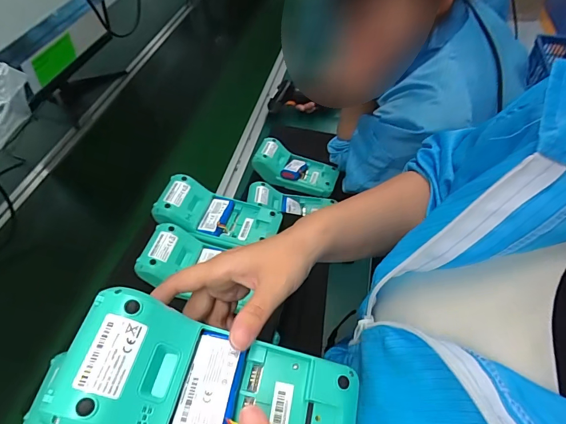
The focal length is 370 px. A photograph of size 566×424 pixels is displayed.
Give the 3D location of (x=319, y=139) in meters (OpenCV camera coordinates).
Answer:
(0.089, -0.179, 0.905)

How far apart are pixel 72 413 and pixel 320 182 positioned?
24.22 inches

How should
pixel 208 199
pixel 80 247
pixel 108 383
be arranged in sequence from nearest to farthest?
pixel 108 383 < pixel 208 199 < pixel 80 247

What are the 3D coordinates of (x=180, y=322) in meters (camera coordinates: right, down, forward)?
(-0.065, 0.070, 0.236)

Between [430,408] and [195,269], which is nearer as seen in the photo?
[430,408]

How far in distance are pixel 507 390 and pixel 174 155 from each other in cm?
116.4

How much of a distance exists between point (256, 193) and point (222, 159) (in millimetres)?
592

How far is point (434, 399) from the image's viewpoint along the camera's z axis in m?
0.205

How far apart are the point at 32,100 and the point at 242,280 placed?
0.861 m

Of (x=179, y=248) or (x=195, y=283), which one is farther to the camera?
(x=179, y=248)

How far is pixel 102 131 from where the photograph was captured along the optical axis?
40.02 inches

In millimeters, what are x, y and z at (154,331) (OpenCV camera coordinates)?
(-76, 70, 218)

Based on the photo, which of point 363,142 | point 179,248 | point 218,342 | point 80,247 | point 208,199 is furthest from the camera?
point 80,247

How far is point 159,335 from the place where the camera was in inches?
8.66

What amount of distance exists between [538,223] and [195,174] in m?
1.133

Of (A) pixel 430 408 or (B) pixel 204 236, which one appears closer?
(A) pixel 430 408

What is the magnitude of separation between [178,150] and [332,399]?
1095 millimetres

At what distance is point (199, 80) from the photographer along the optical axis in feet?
5.903

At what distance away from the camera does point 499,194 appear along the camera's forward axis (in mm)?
194

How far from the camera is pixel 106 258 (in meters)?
0.966

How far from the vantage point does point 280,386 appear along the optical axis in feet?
0.809

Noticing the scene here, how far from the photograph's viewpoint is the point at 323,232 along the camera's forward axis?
0.987ft

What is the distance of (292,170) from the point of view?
0.764 meters
